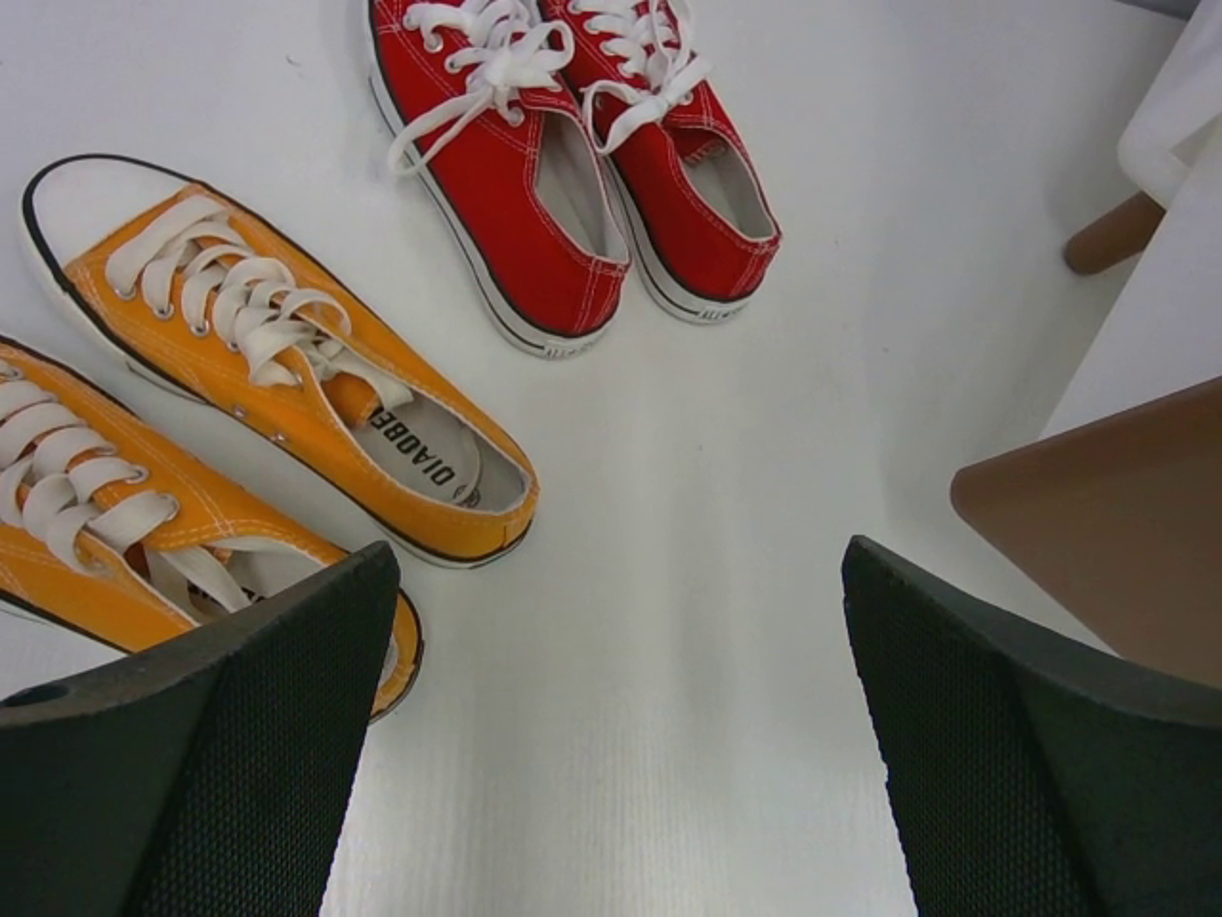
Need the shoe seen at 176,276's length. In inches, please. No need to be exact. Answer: Approx. 9 in
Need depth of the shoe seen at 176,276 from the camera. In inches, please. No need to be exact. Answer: Approx. 11 in
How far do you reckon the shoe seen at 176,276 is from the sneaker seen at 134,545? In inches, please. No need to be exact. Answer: Approx. 4 in
